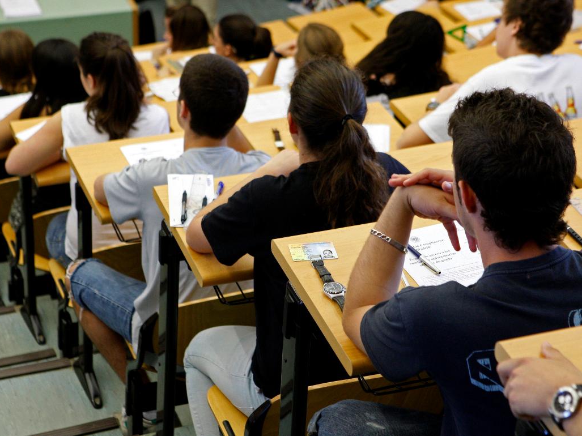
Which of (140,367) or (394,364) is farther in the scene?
(140,367)

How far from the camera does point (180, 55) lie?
15.1 ft

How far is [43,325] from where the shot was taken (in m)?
3.33

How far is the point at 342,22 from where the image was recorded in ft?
18.0

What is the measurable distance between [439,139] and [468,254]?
40.5 inches

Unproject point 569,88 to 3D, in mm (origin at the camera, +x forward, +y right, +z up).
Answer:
(2921, 995, 463)

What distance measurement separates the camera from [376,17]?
5.32 metres

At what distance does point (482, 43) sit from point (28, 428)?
310cm

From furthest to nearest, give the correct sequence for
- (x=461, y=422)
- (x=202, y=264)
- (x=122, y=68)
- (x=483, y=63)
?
1. (x=483, y=63)
2. (x=122, y=68)
3. (x=202, y=264)
4. (x=461, y=422)

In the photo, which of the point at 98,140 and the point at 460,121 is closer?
the point at 460,121

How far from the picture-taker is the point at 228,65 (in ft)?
7.72

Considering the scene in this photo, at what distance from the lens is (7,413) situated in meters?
2.79

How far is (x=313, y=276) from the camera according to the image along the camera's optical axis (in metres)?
1.69

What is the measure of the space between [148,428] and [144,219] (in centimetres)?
72

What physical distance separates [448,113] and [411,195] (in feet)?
4.04

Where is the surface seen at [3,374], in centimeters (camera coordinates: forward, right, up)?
(296, -104, -57)

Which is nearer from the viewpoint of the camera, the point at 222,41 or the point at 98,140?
the point at 98,140

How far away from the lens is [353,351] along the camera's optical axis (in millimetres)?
1515

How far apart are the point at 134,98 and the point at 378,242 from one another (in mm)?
1570

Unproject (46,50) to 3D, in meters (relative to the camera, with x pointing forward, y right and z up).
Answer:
(3.13, -0.94, 0.64)

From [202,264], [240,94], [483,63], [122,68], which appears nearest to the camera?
[202,264]

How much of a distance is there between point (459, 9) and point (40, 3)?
3.15 meters

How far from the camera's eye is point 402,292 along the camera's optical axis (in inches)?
55.4
